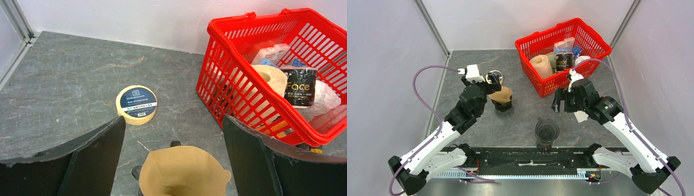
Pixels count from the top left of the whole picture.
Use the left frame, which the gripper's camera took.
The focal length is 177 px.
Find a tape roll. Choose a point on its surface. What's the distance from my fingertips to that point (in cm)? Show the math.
Where the fingertips would meet: at (174, 120), depth ≈ 14.9 cm
Tape roll: at (136, 104), depth ≈ 46.0 cm
Ahead = object depth - fingertip depth = 46.0 - 14.9 = 31.1 cm
Right of the fingertips ≈ -10.2 cm
Down from the fingertips ≈ -0.3 cm
Total distance = √(ahead² + right² + down²) = √(31.1² + (-10.2)² + (-0.3)²) = 32.7 cm
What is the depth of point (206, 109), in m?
0.550
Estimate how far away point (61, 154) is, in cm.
7.2
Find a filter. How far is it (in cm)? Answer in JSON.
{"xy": [182, 172], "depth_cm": 27.4}
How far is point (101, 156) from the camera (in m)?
0.100
